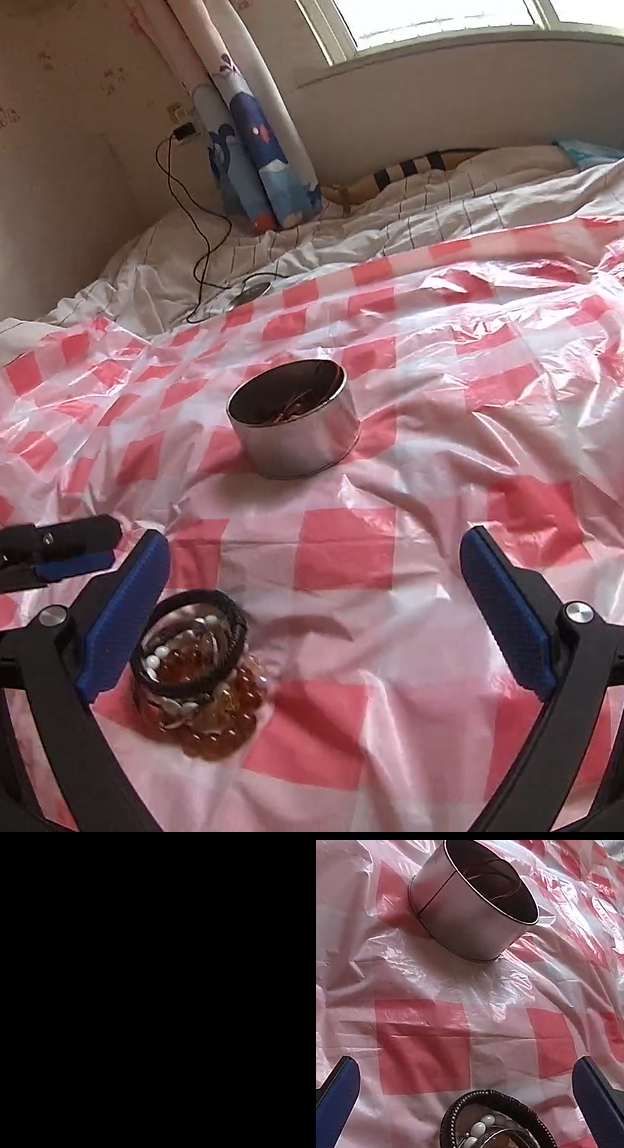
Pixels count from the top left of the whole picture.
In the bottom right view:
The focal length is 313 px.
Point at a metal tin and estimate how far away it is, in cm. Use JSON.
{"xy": [471, 901], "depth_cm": 20.5}
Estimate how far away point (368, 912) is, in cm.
18.9
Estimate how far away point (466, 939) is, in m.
0.226
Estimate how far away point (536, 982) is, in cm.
26.4
